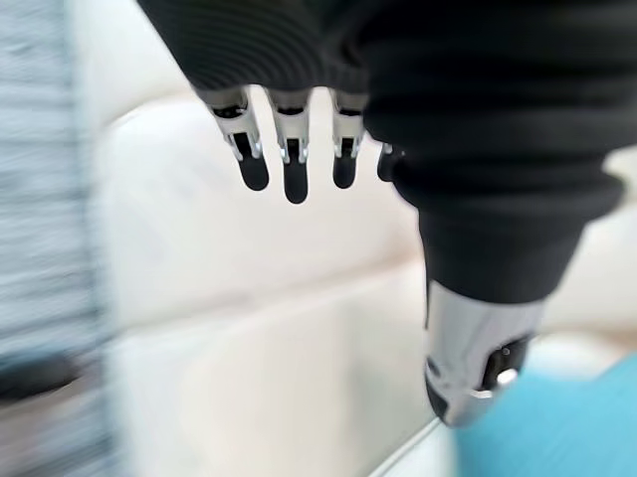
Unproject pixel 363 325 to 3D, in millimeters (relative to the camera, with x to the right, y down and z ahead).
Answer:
(40, 88, 328)

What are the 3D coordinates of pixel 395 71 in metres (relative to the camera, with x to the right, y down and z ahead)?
(0.012, -0.031, 0.054)

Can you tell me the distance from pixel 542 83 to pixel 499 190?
17 millimetres

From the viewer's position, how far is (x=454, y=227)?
0.203 feet

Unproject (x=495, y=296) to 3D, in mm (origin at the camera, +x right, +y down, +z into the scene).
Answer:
(36, 11, 64)

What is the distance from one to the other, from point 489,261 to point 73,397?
0.258 meters

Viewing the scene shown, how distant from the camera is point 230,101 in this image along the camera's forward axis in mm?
104

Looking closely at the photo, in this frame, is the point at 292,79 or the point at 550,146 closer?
the point at 550,146

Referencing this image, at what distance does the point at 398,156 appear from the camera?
66 mm

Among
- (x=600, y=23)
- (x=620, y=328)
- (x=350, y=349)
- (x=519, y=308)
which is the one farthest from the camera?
(x=620, y=328)

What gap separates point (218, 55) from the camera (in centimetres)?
6.8

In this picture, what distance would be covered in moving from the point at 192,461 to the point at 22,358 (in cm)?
12.5

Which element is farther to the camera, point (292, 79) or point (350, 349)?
point (350, 349)

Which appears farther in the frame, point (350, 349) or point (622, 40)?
point (350, 349)

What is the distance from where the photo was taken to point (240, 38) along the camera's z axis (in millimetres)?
62

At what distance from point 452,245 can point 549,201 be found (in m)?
0.018

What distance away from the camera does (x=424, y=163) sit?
2.36 inches

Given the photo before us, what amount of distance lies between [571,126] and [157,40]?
31.5 cm

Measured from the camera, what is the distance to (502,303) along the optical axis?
6.4cm

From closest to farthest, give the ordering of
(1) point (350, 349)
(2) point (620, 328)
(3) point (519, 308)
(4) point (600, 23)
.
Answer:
(4) point (600, 23)
(3) point (519, 308)
(1) point (350, 349)
(2) point (620, 328)

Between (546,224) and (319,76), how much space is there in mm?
57

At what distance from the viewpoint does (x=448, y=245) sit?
0.215ft

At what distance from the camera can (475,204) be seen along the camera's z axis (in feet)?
0.186
